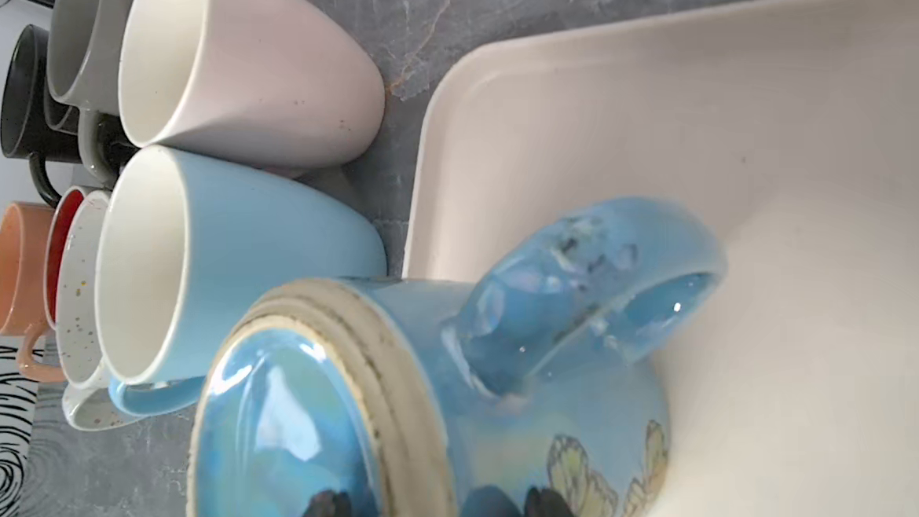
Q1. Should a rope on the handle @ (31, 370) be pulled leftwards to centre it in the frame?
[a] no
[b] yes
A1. [a]

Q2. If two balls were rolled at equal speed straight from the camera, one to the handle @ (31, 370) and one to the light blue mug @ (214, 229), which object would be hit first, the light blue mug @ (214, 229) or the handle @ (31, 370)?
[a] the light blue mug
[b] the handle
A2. [a]

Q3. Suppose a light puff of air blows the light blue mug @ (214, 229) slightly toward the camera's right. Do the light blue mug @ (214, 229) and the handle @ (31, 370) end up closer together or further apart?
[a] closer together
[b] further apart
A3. [b]

